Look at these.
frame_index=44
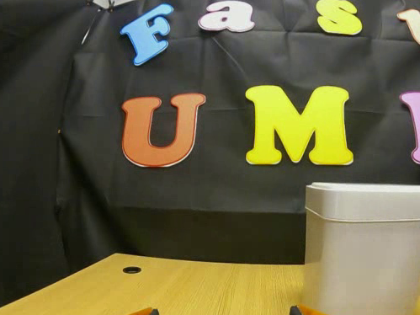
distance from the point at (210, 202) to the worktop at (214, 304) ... 373 mm
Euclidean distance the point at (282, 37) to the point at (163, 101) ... 506 mm
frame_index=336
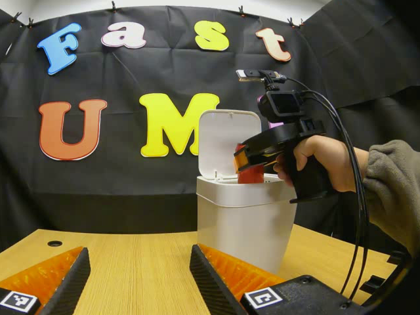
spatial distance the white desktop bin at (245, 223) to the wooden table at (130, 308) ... 280 mm
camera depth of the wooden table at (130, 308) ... 274 mm
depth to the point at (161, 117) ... 803 mm
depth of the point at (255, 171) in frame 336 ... 386 mm
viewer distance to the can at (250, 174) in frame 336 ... 387 mm
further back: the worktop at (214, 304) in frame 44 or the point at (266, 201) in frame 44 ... the point at (266, 201) in frame 44
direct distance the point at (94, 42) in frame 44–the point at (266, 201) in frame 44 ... 994 mm
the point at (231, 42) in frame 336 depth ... 980 mm
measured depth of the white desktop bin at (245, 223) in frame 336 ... 354 mm
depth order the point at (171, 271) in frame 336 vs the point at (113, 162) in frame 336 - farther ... the point at (113, 162) in frame 336
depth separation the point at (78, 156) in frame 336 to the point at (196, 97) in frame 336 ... 209 mm
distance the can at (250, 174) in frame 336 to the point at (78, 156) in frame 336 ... 621 mm
